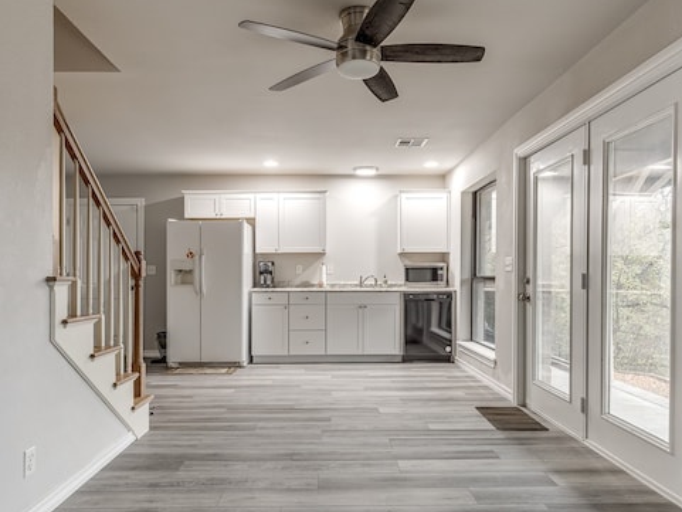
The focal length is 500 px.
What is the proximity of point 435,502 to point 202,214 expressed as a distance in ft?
16.9

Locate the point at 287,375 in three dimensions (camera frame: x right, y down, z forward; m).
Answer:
(-0.58, 1.30, 5.41)

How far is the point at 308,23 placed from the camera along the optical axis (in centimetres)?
280

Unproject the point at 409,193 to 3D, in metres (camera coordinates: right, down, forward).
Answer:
(0.90, -0.81, 6.53)

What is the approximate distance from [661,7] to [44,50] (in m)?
2.85

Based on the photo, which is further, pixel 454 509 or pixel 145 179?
pixel 145 179

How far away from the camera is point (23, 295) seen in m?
2.09

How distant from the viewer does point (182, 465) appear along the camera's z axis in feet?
9.08

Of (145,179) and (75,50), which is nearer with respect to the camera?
(75,50)

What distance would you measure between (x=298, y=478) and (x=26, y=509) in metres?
1.18

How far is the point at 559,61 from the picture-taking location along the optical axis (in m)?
3.20

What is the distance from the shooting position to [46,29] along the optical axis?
2.31 metres

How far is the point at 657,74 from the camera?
7.77ft

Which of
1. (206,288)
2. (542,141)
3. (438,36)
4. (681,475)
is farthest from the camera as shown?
(206,288)

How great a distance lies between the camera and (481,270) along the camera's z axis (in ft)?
19.0

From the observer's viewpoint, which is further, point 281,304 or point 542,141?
point 281,304

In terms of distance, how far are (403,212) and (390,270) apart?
0.80 metres

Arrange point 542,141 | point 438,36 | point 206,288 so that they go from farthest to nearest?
point 206,288
point 542,141
point 438,36

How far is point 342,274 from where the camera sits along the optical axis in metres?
6.74

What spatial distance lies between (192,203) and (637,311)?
5.42 meters

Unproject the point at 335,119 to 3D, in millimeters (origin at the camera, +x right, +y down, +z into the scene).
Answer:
(-42, -1168, 4372)

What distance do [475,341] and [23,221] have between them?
4961 mm

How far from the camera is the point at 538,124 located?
3.80 m
